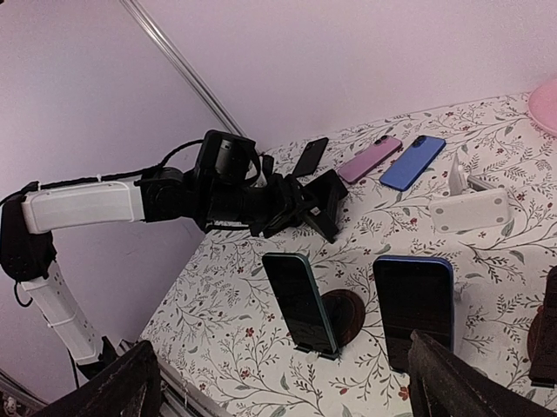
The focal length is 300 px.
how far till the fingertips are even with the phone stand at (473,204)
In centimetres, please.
about 22.5 cm
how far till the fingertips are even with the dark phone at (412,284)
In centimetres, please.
about 11.0 cm
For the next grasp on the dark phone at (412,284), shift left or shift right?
right
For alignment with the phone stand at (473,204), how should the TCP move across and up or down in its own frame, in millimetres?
242 mm to the right and 45 mm down
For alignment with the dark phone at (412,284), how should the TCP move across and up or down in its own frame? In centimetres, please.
10.8 cm to the right and 6.4 cm down
